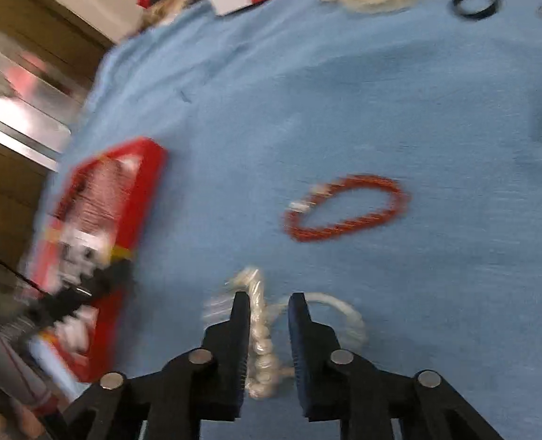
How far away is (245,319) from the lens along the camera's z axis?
0.317ft

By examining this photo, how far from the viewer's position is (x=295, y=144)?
8.07 inches

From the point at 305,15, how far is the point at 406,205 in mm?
268

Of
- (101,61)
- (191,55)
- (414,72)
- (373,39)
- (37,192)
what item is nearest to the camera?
(414,72)

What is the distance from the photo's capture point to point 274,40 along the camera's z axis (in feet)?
0.927

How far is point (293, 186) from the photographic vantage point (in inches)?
7.62

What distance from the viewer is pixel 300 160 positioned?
0.198m

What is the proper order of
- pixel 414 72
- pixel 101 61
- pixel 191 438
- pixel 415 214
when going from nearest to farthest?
pixel 191 438 < pixel 415 214 < pixel 414 72 < pixel 101 61

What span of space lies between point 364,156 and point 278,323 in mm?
115

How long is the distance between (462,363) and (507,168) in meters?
0.106

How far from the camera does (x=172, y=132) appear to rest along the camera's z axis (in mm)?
300

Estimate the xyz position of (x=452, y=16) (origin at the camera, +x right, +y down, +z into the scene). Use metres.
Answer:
(0.161, -0.181, 0.170)

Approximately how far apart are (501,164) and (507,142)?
16mm

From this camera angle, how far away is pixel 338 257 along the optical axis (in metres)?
0.160

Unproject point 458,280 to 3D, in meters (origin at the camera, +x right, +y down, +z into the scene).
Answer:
(0.094, 0.030, 0.120)

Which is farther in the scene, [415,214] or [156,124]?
[156,124]

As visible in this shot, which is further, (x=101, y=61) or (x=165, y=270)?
(x=101, y=61)

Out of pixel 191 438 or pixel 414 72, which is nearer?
pixel 191 438

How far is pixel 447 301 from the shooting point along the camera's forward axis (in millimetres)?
119

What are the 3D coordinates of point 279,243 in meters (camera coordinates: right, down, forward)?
(0.005, 0.015, 0.183)

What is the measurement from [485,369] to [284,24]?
1.218 feet

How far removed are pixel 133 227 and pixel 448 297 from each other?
0.269m

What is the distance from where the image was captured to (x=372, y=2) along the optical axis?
21.5 cm
